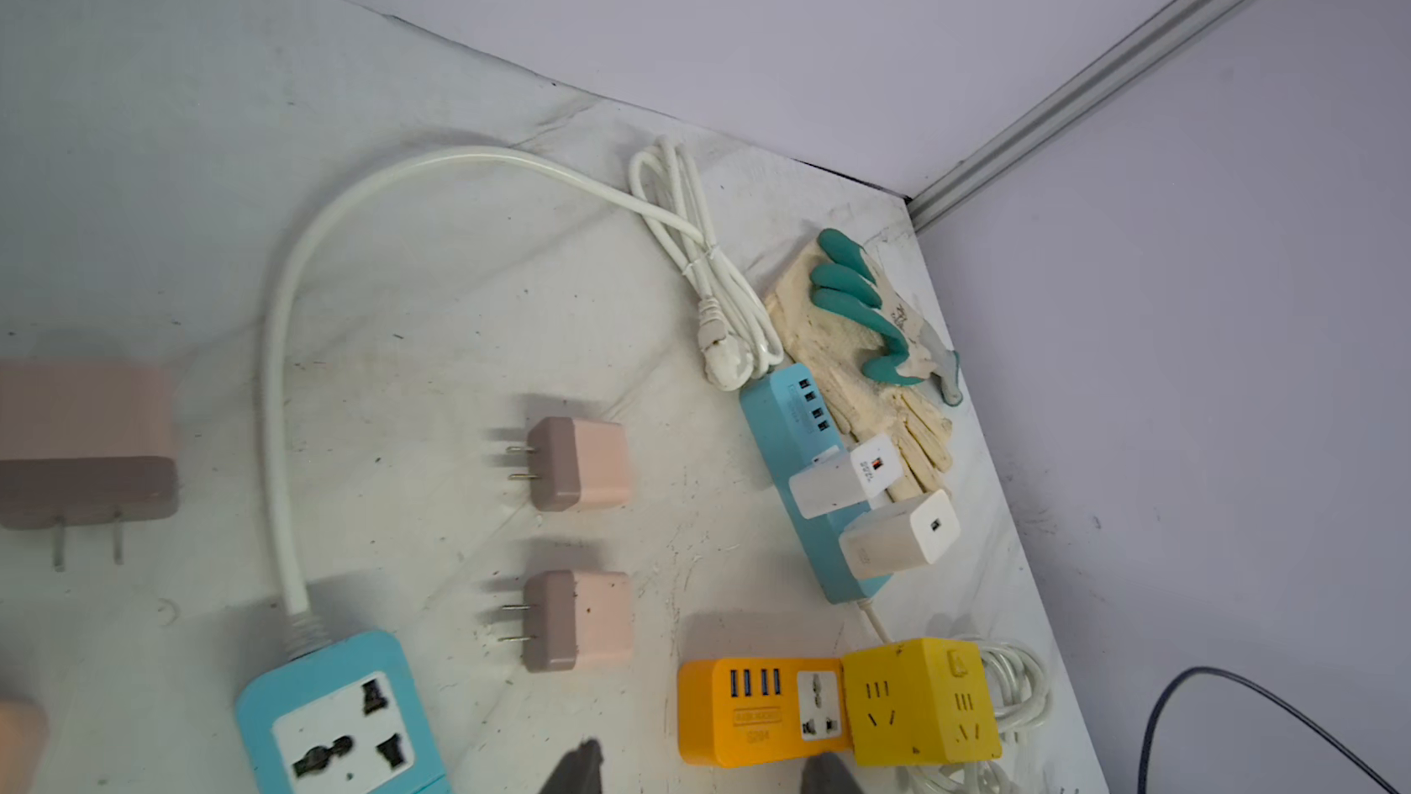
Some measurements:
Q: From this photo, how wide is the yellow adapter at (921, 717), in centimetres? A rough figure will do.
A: 8cm
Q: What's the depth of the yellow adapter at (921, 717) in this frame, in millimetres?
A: 302mm
